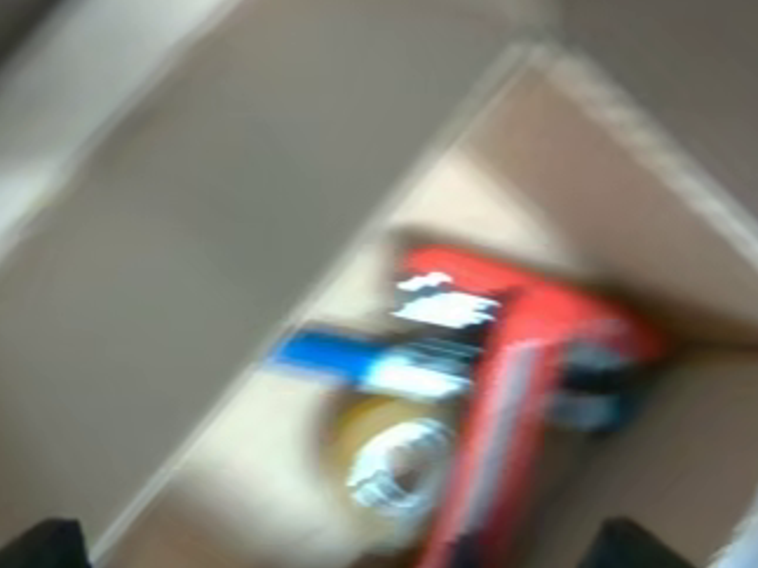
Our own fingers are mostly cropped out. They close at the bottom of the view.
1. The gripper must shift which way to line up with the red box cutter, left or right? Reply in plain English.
Relative to the end effector, the red box cutter falls on the right.
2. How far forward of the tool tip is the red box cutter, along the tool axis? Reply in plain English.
The along-axis distance from the fingertips to the red box cutter works out to 189 mm.
